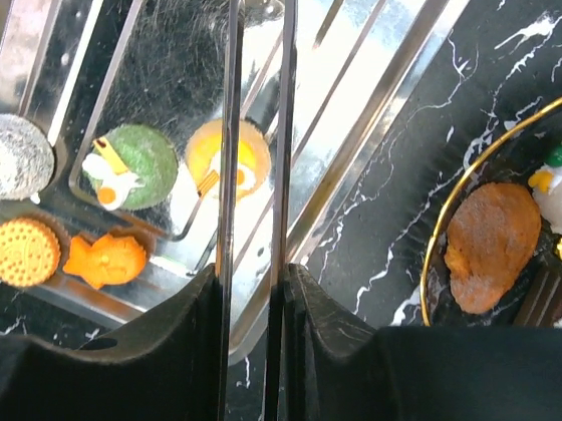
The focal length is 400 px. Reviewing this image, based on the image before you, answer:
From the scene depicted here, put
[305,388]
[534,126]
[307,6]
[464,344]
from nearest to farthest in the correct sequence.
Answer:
[464,344] → [305,388] → [307,6] → [534,126]

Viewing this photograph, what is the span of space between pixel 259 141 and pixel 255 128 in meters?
0.02

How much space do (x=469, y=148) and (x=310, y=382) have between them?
0.816 ft

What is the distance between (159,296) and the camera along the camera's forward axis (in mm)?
302

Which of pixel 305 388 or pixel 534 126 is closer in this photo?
pixel 305 388

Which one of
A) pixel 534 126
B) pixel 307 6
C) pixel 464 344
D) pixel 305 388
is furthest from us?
pixel 534 126

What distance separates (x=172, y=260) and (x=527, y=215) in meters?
0.25

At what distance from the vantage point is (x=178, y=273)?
0.30 metres

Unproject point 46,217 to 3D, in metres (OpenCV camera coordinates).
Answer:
(-0.170, 0.005, 0.281)

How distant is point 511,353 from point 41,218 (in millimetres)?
315

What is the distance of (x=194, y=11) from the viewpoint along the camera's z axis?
0.789 ft

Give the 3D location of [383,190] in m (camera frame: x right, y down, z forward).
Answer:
(0.072, -0.014, 0.277)

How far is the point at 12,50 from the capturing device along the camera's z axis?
0.24m

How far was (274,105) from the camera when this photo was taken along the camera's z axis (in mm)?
258

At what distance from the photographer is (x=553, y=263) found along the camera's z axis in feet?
0.95

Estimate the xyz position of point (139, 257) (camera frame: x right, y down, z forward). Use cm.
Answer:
(-9.9, 3.3, 27.4)

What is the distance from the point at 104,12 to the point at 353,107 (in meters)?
0.16

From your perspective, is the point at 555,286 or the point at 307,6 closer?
the point at 307,6

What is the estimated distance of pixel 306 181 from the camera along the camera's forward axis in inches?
10.70

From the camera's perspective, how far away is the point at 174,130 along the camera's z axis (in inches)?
10.30

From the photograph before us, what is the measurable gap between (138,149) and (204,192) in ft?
0.16

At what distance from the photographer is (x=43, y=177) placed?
26.0 cm

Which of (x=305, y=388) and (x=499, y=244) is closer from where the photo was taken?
(x=305, y=388)
